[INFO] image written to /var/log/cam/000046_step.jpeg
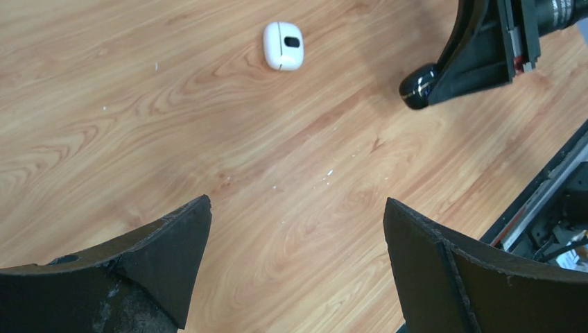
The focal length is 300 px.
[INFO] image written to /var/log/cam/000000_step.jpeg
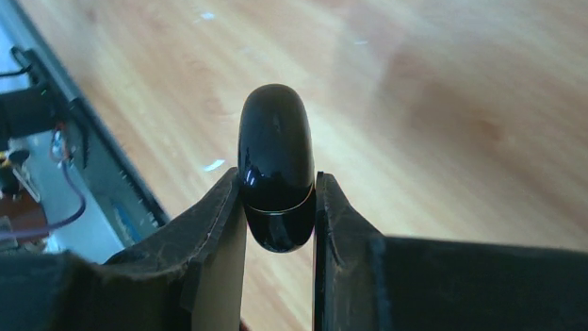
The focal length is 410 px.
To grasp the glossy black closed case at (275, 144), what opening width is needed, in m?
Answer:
0.022
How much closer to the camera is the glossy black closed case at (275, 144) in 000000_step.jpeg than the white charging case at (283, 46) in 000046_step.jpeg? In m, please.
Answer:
0.211
